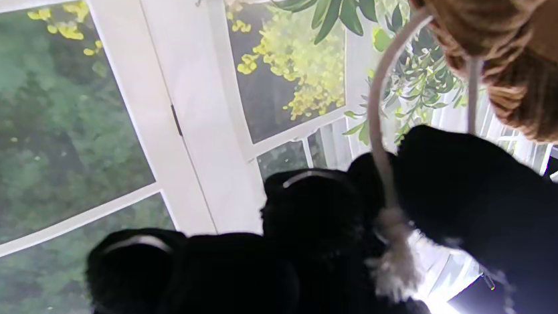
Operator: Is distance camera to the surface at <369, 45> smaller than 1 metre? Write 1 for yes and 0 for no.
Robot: 1
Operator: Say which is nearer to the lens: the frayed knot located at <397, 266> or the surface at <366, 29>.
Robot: The frayed knot located at <397, 266> is closer.
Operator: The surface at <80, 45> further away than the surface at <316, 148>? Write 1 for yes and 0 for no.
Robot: 0
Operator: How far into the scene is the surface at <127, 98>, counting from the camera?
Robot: It's roughly 0.389 metres from the lens.
